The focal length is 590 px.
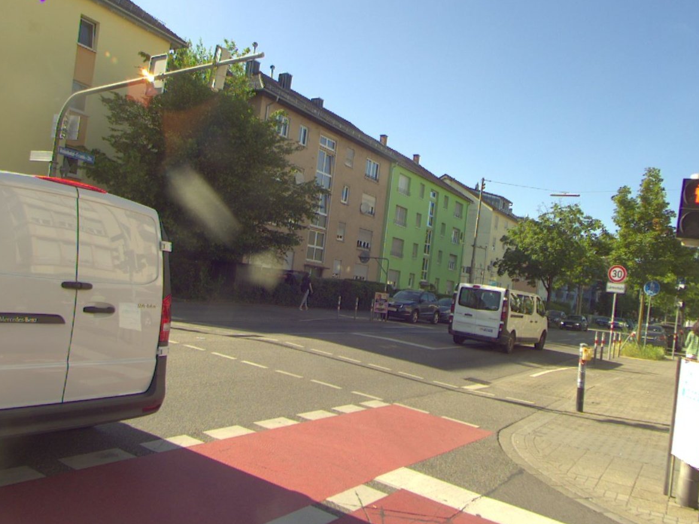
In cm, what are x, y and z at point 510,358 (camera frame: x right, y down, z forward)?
(473, 274, 1746)

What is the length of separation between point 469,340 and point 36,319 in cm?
1664

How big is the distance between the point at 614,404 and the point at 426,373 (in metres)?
3.53

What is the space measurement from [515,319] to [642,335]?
14.1 metres

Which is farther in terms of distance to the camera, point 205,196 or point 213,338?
point 205,196

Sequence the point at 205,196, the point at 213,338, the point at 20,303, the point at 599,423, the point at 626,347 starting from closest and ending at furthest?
the point at 20,303, the point at 599,423, the point at 213,338, the point at 205,196, the point at 626,347

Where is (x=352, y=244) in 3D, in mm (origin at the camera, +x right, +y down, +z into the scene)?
(200, -1309, 46236)

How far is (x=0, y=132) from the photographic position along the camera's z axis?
905 inches

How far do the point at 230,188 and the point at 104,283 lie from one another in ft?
68.6

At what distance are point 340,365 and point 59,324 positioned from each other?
25.9 feet

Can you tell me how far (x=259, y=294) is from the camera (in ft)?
85.1

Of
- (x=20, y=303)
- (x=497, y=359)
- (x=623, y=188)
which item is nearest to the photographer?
(x=20, y=303)

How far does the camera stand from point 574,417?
9.22m

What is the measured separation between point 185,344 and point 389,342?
12667 mm

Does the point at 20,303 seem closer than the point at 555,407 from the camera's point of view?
Yes

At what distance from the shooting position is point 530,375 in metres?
14.1

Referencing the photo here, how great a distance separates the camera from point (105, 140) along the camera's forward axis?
865 inches

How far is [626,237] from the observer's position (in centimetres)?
2427

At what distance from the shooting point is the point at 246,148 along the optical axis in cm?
2345

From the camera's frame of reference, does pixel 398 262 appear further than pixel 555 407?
Yes

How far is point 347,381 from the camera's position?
9347 millimetres

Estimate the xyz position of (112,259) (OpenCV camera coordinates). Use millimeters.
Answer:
(-1528, -16, 3760)

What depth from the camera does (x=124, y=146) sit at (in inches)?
958
